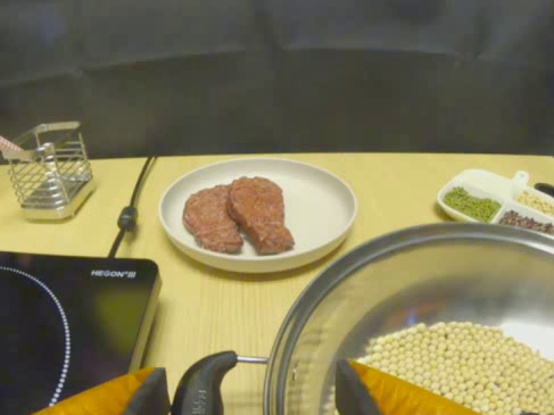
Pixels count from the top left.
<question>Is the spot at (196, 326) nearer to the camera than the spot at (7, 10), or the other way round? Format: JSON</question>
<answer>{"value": "spot at (196, 326)"}</answer>
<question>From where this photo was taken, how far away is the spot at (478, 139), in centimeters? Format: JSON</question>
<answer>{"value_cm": 63.0}</answer>
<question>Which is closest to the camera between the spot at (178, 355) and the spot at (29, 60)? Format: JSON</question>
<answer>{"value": "spot at (178, 355)"}</answer>
